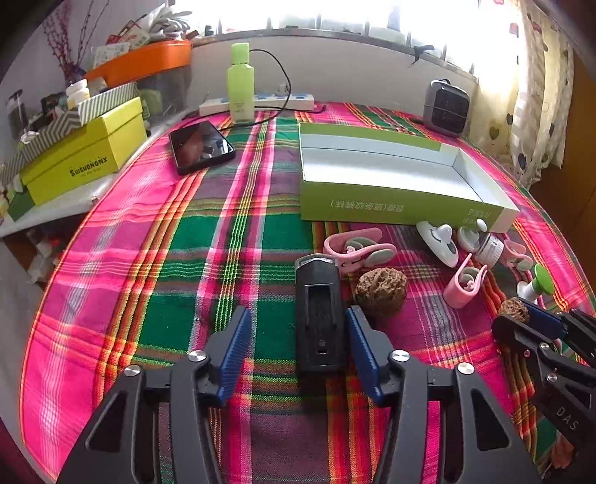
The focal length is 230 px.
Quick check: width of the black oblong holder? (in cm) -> 2.4 centimetres
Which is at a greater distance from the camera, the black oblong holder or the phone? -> The phone
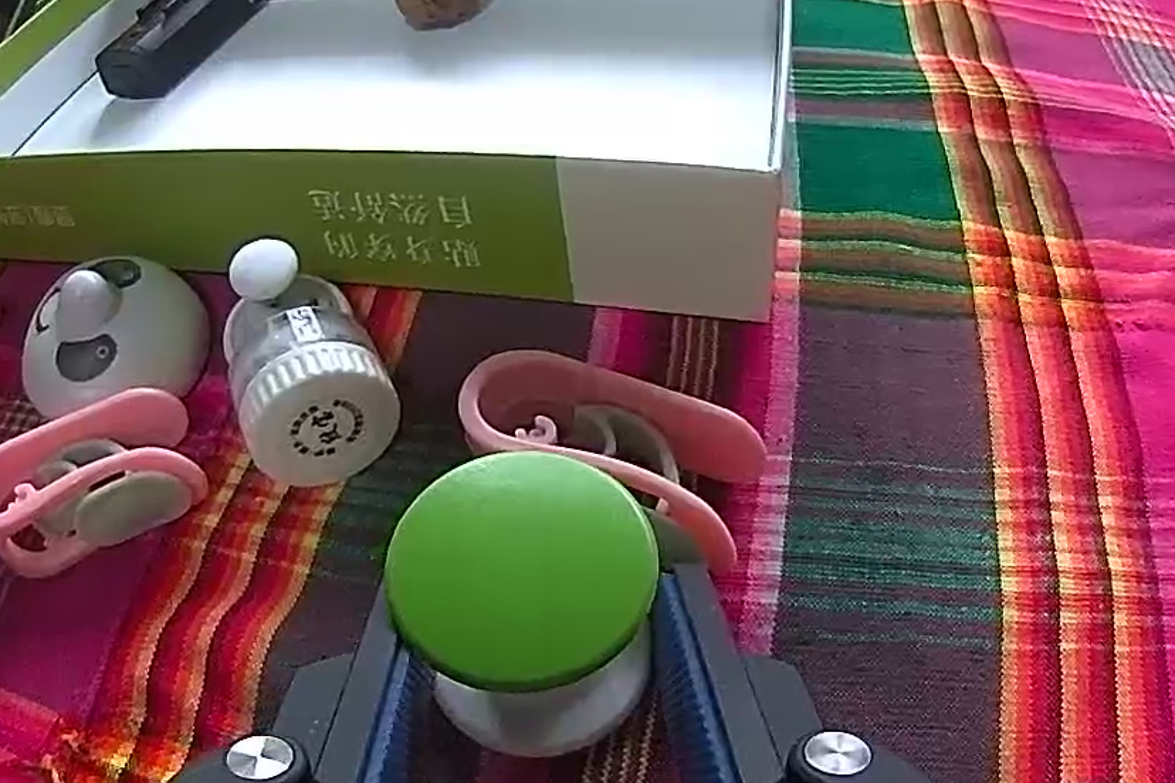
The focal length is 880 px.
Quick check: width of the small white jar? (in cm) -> 2.5 centimetres
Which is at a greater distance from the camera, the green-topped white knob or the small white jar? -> The small white jar
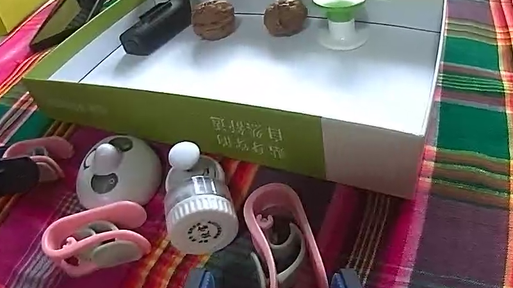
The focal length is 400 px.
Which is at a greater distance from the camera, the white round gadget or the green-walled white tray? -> The white round gadget
